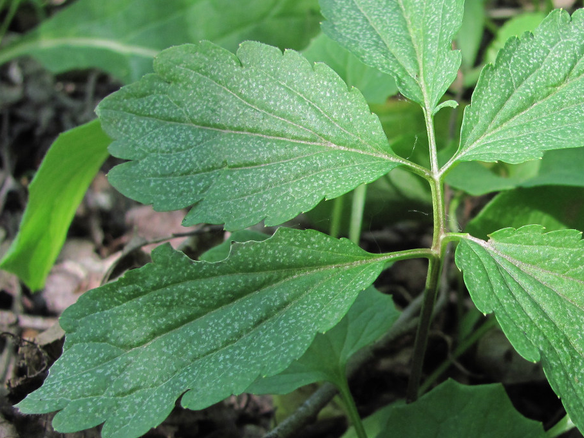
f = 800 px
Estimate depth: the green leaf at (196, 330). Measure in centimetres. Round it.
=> about 14 cm
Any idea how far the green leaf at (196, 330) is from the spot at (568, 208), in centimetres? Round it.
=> about 10 cm
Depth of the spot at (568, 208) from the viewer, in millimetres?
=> about 192 mm
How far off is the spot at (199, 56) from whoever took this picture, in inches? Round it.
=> about 6 in
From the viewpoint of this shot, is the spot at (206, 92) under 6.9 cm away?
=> no
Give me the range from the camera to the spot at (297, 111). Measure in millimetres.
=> about 150 mm
